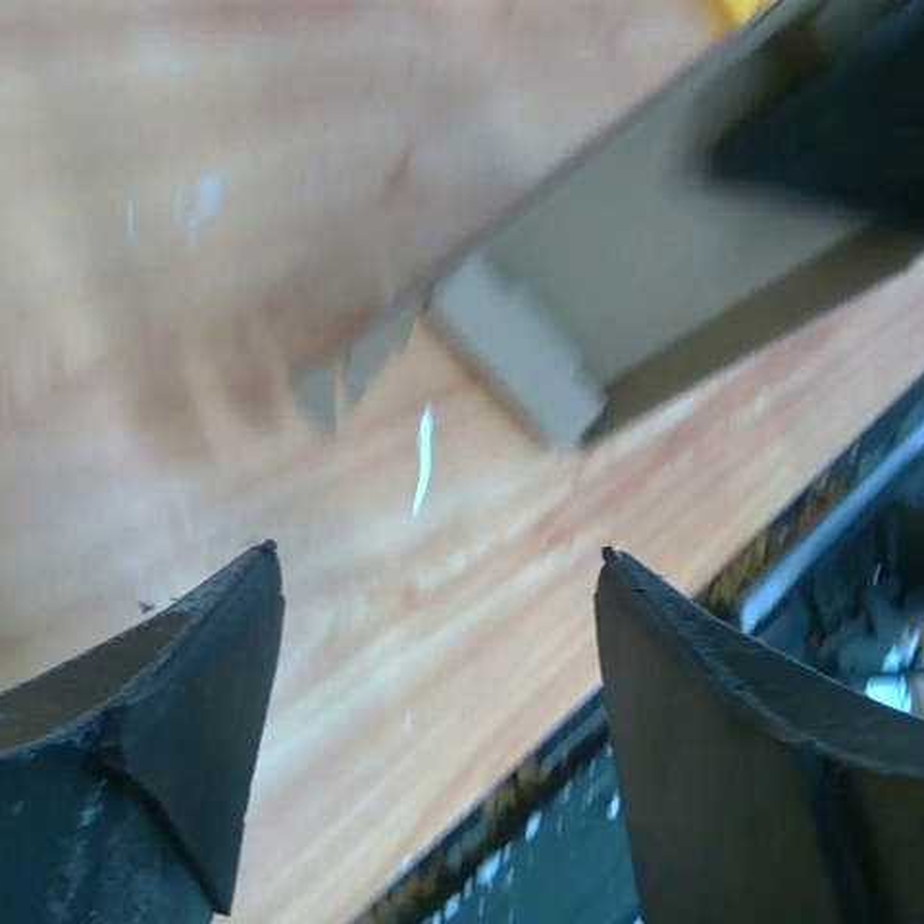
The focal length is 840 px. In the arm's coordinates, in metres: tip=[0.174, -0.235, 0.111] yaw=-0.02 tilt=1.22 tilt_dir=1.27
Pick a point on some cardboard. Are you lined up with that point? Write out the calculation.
Cardboard: at (649, 268)
Where the gripper would land if lowered straight down: (215, 598)
Offset right in the picture: about 0.117 m
Offset up in the picture: about 0.112 m
Picture right, in the arm's axes = (cos(yaw), sin(yaw)) = (cos(-0.02), sin(-0.02)) = (1.000, -0.020)
Picture up, in the arm's axes = (-sin(yaw), cos(yaw)) = (0.020, 1.000)
Move = offset right * picture right + offset up * picture up = 0.117 * (1.000, -0.020) + 0.112 * (0.020, 1.000) = (0.119, 0.110) m
Target = tip + move = (0.174, -0.235) + (0.119, 0.110) = (0.293, -0.125) m
Length of the move = sqrt(0.119^2 + 0.110^2) = 0.162 m
Lined up (within 0.02 m)? 0.162 >= 0.02, so no
